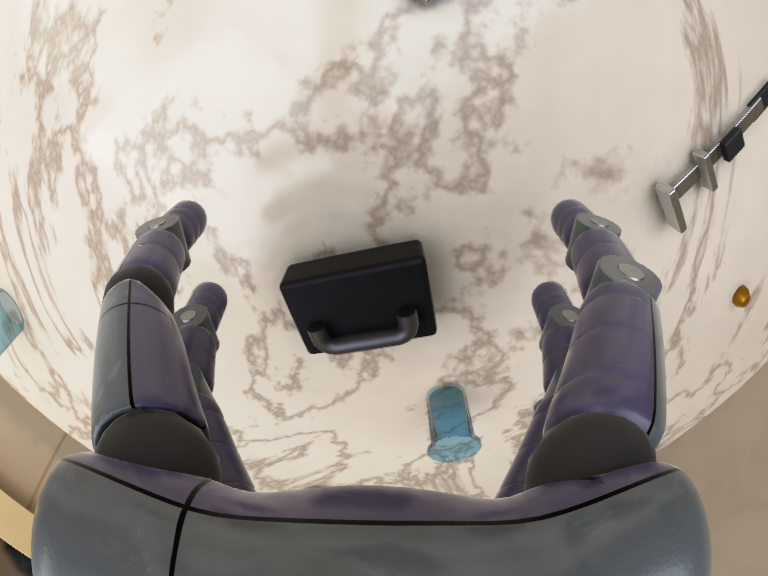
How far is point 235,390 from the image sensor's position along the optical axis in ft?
0.970

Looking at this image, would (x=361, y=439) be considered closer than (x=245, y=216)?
No

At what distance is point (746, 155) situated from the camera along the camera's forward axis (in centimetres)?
16.2

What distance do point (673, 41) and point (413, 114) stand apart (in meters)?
0.196

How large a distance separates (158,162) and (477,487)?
20.28 inches

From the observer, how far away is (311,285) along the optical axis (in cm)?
19.9

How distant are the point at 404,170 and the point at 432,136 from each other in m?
0.026

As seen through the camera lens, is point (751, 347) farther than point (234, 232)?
Yes

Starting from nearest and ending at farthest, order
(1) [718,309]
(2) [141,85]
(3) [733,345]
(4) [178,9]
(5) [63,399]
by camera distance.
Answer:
(4) [178,9], (2) [141,85], (1) [718,309], (3) [733,345], (5) [63,399]

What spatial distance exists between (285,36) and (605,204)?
22.6cm

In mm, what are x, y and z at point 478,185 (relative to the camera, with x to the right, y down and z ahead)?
(57, -61, 195)

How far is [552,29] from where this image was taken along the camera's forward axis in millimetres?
140

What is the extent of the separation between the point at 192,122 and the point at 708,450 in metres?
2.231

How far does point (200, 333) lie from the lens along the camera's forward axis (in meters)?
0.128

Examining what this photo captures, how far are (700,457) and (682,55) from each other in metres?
2.024

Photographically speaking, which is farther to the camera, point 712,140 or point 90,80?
point 712,140

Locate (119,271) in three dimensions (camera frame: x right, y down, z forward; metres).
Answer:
(-0.076, -0.005, 0.079)

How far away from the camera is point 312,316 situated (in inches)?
8.34

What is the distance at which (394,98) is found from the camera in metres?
0.167

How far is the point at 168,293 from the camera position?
0.085 metres

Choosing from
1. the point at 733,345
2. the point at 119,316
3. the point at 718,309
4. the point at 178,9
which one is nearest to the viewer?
the point at 119,316

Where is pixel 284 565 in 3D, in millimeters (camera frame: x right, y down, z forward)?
(-8, 24, 22)

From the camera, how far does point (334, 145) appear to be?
0.596 feet
